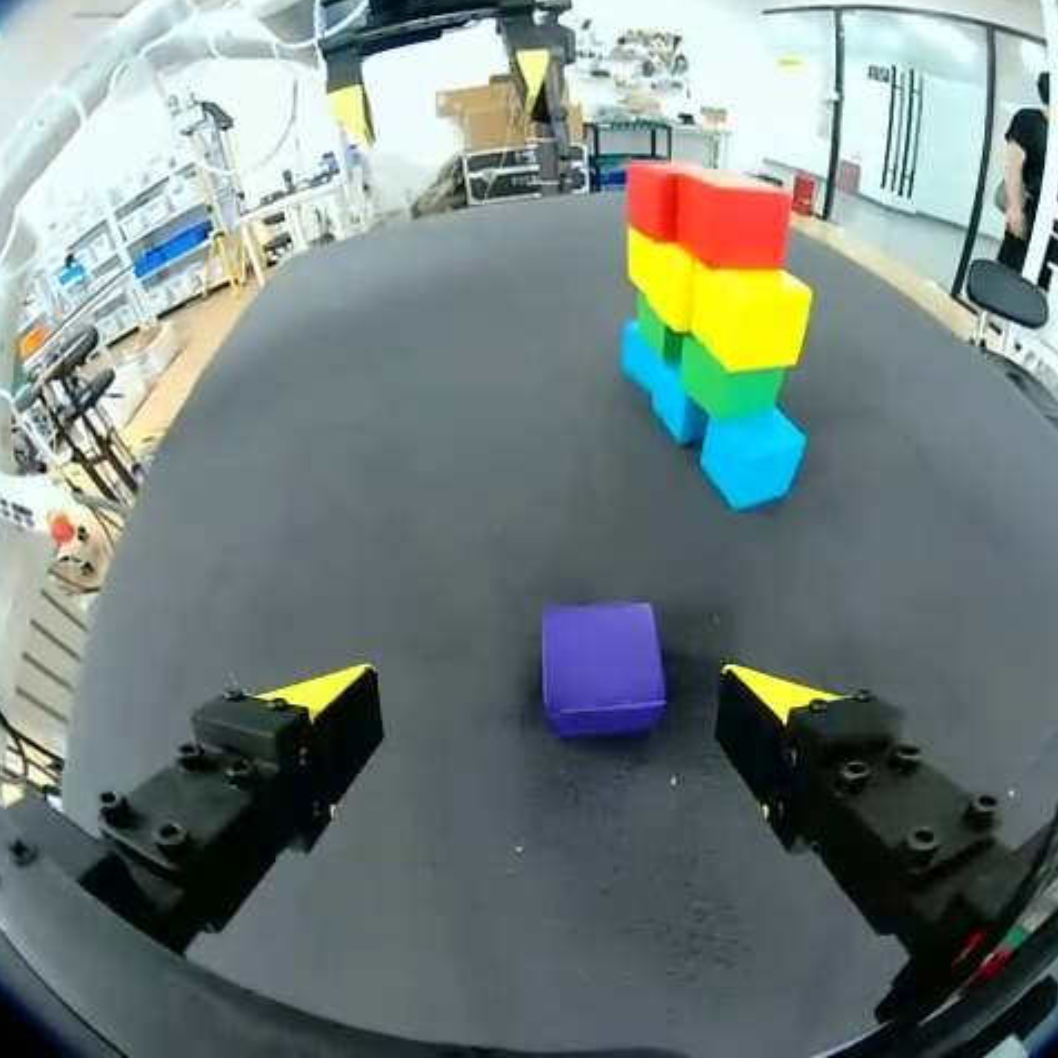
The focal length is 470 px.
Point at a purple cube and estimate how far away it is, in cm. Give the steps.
Location: (603, 674)
Edges: (542, 672), (662, 666)
Size in pixels = sqrt((662 - 542)^2 + (672 - 666)^2) = 120 px
Actual size: about 3.0 cm
Depth = focal length * actual size / size in pixels = 470 * 3.0 / 120 = 11.8 cm
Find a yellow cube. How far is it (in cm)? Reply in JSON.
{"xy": [752, 314], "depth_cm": 13.1}
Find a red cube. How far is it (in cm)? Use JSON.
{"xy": [732, 218], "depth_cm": 12.1}
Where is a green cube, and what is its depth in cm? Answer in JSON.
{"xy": [721, 392], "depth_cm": 16.2}
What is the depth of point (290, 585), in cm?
16.7
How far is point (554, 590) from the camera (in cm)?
16.3
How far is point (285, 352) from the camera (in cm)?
30.6
